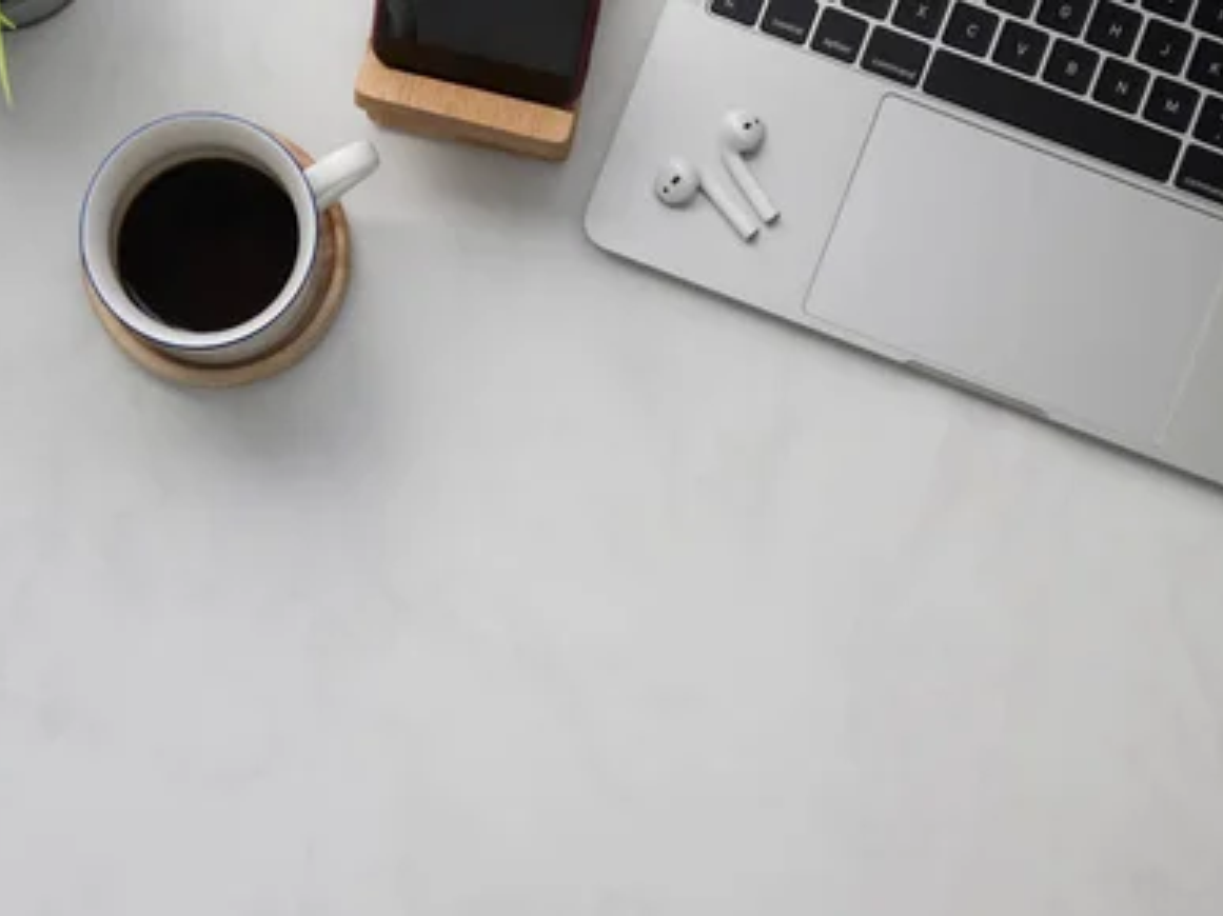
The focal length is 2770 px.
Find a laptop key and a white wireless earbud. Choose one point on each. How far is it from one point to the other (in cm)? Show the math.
Laptop key: pixel (1053, 115), depth ≈ 98.6 cm
White wireless earbud: pixel (741, 153), depth ≈ 98.2 cm
Offset in the image plane ≈ 11.2 cm
Depth offset = 98.6 - 98.2 = 0.4 cm
Distance = √(offset in the image plane² + depth offset²) = √(11.2² + 0.4²) = 11.2 cm
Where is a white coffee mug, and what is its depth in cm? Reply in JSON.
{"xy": [251, 153], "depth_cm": 94.2}
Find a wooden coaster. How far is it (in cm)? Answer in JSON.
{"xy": [270, 358], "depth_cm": 97.8}
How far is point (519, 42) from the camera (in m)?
0.95
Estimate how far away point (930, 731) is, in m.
1.00
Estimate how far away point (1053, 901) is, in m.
1.00
